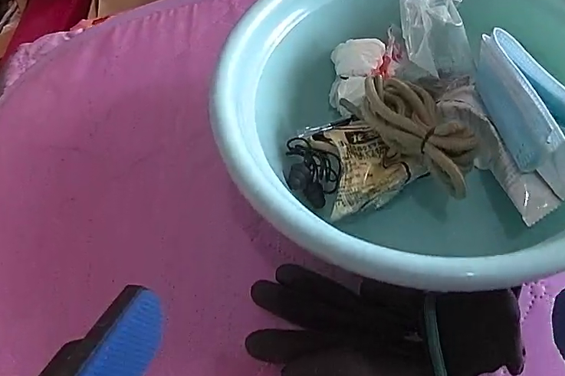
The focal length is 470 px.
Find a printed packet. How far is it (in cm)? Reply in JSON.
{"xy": [362, 172], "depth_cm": 28.2}
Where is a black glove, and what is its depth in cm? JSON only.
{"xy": [355, 337], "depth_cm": 23.5}
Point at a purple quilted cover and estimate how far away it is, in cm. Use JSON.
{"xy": [71, 176], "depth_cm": 33.2}
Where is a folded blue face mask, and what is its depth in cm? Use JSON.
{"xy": [523, 99], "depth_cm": 26.0}
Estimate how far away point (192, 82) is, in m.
0.390
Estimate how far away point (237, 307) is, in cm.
27.4
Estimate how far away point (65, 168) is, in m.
0.336
